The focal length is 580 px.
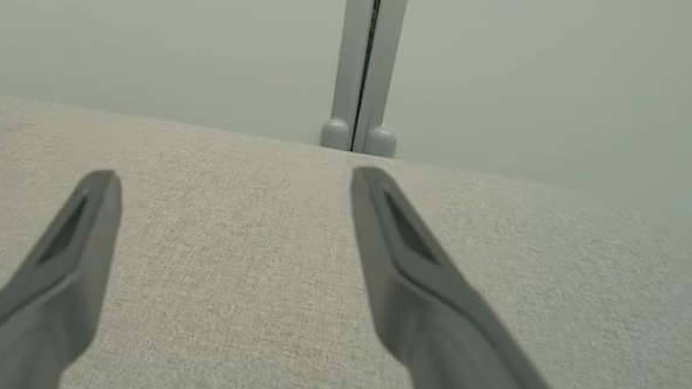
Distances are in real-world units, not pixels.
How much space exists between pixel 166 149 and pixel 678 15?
61.8 centimetres

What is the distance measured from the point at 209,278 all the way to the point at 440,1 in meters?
0.552

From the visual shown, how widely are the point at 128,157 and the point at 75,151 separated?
45mm

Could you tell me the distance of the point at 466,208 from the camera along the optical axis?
1.488ft

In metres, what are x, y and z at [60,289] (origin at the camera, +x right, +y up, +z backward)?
(-0.040, -0.014, -0.078)

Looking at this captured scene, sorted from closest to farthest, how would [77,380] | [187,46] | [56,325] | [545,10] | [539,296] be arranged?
[56,325], [77,380], [539,296], [545,10], [187,46]

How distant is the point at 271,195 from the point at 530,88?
19.60 inches

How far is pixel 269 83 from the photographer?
2.751 feet

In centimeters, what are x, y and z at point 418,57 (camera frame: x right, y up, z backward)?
(9.4, 18.1, -79.7)

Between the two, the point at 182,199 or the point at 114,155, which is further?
the point at 114,155

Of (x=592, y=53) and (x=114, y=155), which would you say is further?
(x=592, y=53)

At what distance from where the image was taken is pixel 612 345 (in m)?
0.352

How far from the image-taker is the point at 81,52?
0.834 meters

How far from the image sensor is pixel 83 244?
8.6 centimetres

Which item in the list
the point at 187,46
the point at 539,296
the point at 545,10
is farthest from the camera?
the point at 187,46

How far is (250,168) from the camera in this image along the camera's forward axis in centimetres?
45.2

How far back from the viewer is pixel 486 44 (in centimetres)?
78.1

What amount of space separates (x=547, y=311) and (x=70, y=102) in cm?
77.8

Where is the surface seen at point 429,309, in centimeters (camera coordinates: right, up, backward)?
(1.1, -1.5, -8.5)

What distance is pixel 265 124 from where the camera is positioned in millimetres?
870

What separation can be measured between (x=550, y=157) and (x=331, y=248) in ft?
1.819

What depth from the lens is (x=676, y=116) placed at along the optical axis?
0.804 metres

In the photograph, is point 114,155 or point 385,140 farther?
point 385,140
